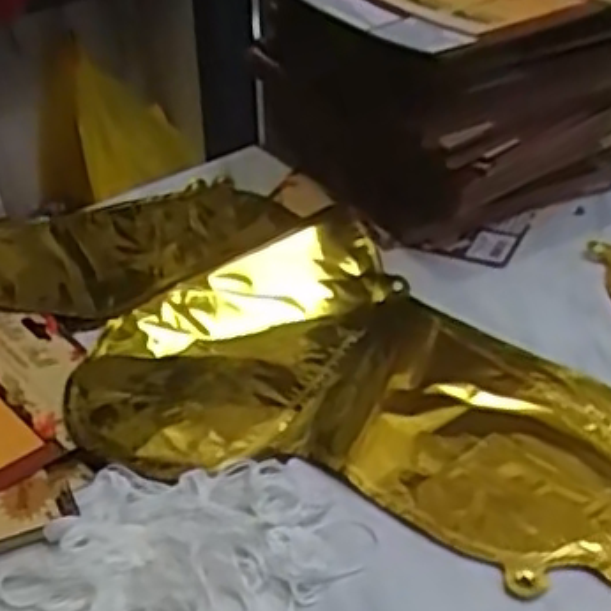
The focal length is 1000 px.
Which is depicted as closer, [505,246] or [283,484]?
[283,484]

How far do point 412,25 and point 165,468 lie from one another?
27.1 cm

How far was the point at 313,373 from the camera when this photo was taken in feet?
1.698

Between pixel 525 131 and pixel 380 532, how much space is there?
0.260m

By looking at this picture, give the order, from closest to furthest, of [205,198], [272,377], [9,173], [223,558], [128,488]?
[223,558] < [128,488] < [272,377] < [205,198] < [9,173]

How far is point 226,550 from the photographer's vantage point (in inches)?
16.04

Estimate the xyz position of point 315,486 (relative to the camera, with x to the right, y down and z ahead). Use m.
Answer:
(0.004, 0.081, 0.449)

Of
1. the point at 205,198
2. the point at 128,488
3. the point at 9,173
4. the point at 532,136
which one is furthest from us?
the point at 9,173

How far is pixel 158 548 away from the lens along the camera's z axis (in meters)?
0.412

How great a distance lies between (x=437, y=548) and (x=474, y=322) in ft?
0.535

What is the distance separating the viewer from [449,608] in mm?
405

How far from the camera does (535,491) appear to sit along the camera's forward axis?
0.447 m

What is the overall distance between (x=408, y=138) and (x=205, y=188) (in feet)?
0.553

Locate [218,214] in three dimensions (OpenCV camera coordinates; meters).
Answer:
(-0.057, -0.059, 0.642)

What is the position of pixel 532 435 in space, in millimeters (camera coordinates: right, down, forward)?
(105, 61, 480)

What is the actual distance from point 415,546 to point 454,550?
1.6 centimetres

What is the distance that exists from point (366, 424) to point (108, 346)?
5.66 inches

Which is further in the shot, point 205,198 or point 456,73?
point 205,198

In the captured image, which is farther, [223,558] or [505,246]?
[505,246]

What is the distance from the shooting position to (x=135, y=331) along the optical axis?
0.528 m

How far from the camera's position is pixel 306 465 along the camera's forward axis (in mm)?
460

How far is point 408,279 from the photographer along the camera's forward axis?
583mm

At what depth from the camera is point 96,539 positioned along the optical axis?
415 mm
